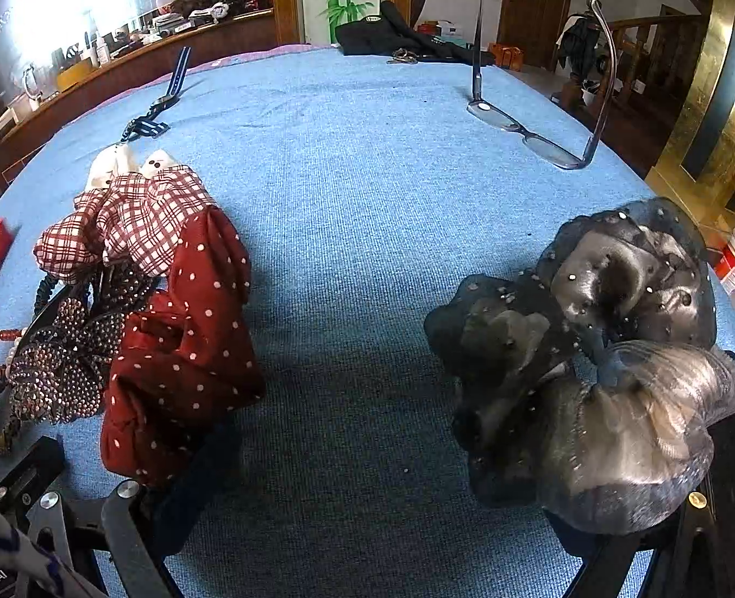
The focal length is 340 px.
Operator: Find the distance between the blue tablecloth near (358, 175) and the camera. Don't use digits.
Robot: Twenty centimetres.
Operator: Find the distance between pixel (163, 498) and the camera. Don't use digits.
Robot: Six centimetres.
Operator: Find the distance between pixel (389, 434) and the camera. Don't use digits.
Robot: Eleven centimetres.
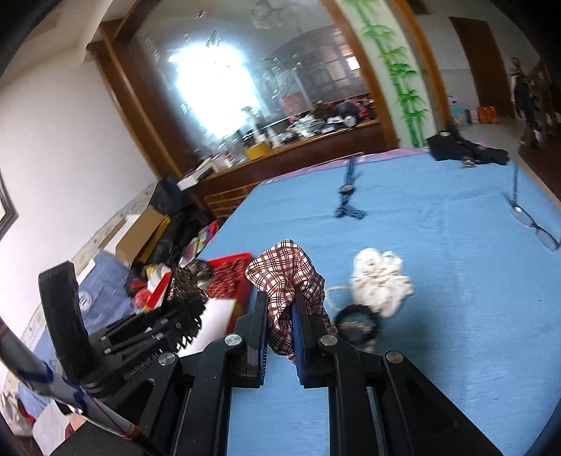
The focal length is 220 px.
Operator: Find the distance between pixel (443, 165) and the camera. Don't use digits.
Robot: Forty centimetres.
Operator: Find the distance between the white dotted scrunchie near (380, 281) and the camera. Don't use digits.
Robot: Twenty-three centimetres.
Operator: Find the distance between the blue striped-strap watch near (347, 196) and the camera. Don't use digits.
Robot: Forty-seven centimetres.
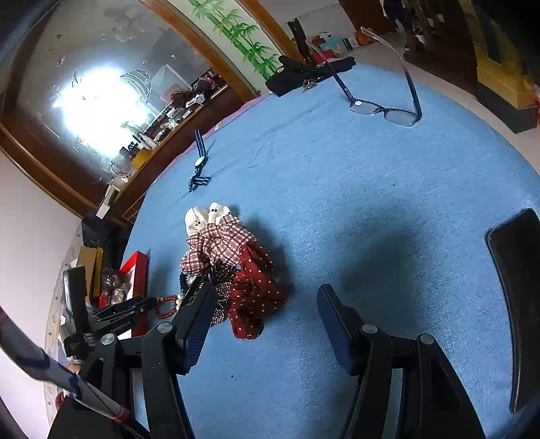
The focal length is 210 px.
Operator: Find the distance between pixel (414, 350) and the camera. Don't use digits.
Robot: Six centimetres.
Operator: Find the distance between pixel (415, 270) and the camera. Don't use digits.
Robot: Thirteen centimetres.
Operator: Find the distance between pixel (425, 128) and the camera. Don't use digits.
Robot: Eighteen centimetres.
